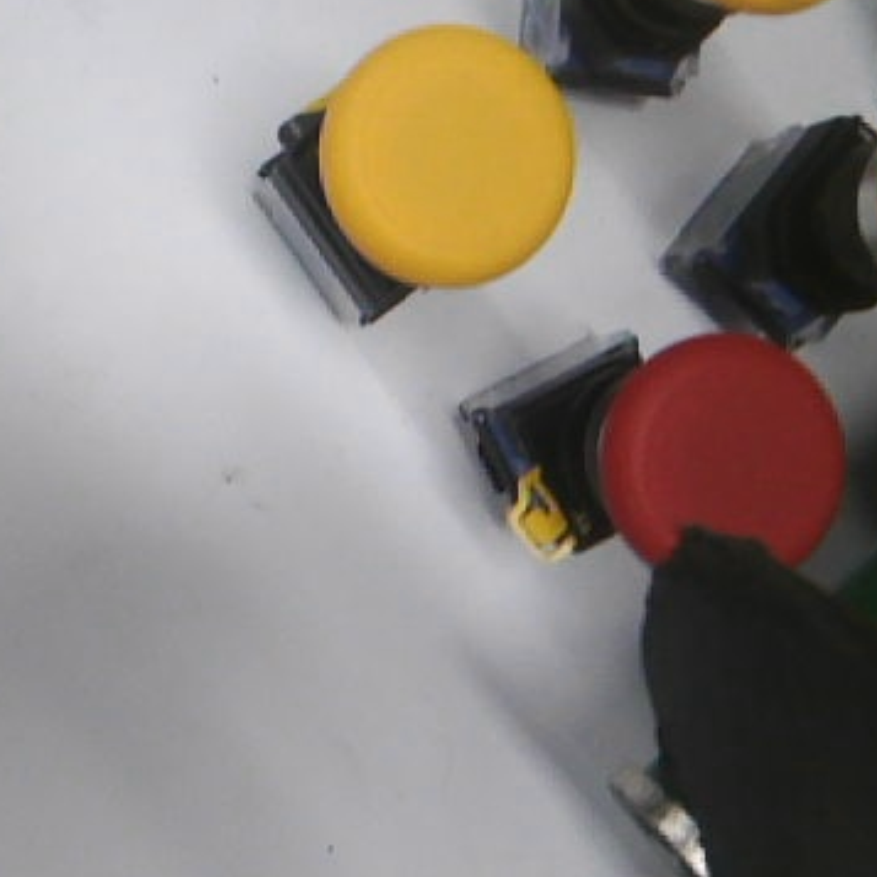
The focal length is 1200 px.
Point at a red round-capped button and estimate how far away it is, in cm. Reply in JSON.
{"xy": [718, 431], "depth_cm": 18.1}
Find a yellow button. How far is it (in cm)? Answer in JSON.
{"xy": [445, 148], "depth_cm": 17.5}
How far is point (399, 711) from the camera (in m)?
0.25
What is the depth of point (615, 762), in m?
0.25
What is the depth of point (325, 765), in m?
0.24
